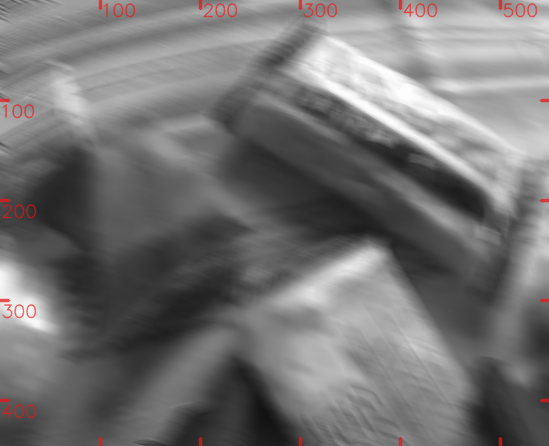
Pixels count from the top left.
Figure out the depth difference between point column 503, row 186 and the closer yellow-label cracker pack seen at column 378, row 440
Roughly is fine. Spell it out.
four centimetres

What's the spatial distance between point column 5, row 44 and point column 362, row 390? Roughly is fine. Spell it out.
twenty-two centimetres

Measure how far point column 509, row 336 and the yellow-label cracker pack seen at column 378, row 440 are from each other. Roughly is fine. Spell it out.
seven centimetres

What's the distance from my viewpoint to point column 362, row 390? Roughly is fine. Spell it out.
ten centimetres

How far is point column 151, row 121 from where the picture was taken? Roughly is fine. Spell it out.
thirteen centimetres

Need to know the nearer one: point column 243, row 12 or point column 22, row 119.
point column 22, row 119

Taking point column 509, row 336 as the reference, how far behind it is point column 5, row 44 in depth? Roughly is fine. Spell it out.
five centimetres

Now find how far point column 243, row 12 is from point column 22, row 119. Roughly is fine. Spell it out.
eleven centimetres

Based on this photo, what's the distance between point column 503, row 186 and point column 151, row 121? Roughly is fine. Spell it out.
eleven centimetres

